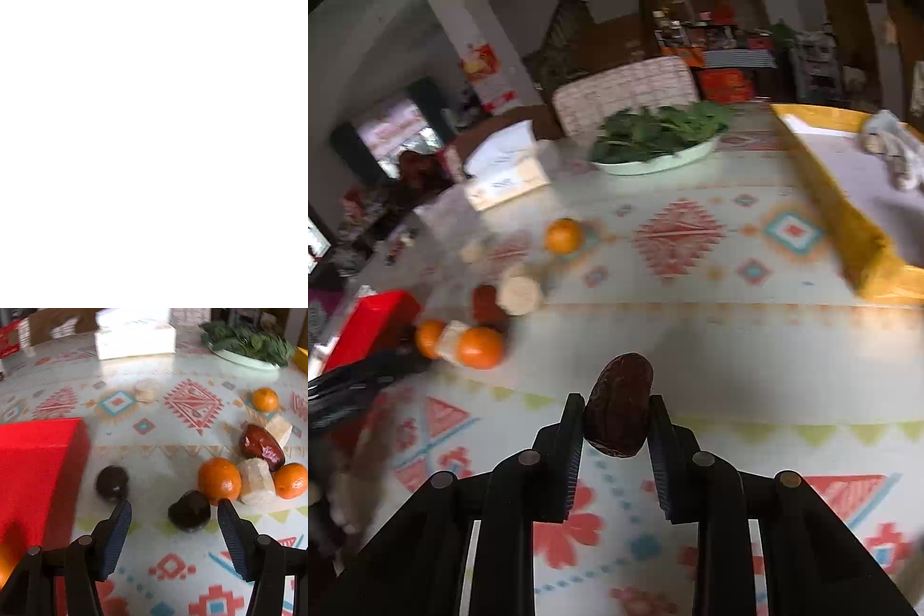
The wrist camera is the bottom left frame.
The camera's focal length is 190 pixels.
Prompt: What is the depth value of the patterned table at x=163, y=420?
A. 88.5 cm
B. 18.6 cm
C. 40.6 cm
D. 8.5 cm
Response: B

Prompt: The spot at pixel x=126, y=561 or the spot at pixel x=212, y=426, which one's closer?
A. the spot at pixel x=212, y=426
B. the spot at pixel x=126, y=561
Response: B

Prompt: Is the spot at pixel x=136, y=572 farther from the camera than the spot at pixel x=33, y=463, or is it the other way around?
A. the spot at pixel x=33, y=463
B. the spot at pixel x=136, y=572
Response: A

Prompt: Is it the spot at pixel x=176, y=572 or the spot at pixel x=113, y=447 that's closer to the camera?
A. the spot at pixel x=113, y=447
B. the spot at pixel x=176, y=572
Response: B

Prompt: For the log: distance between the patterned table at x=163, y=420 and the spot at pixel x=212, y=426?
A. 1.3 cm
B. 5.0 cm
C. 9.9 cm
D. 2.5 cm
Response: B

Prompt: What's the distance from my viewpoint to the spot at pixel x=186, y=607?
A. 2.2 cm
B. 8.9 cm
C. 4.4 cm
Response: B

